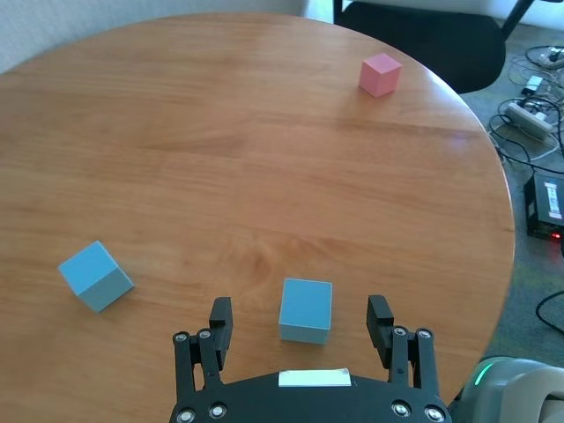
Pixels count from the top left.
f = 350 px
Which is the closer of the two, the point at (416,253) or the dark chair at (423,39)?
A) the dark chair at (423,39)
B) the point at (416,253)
B)
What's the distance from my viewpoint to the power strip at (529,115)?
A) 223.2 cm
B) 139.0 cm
B)
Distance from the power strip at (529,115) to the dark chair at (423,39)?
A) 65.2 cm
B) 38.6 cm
A)
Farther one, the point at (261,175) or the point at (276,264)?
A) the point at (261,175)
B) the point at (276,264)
A)
